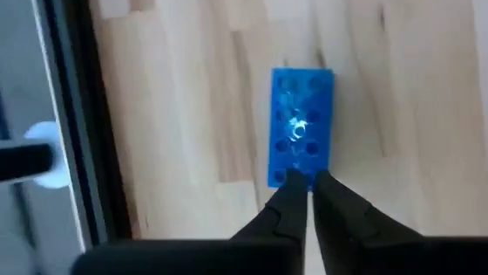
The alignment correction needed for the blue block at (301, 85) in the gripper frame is 0.0cm to the left and 2.9cm up.
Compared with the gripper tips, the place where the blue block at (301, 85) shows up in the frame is higher.
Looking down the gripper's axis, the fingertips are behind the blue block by 4.9cm.
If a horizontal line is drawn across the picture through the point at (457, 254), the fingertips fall above it.
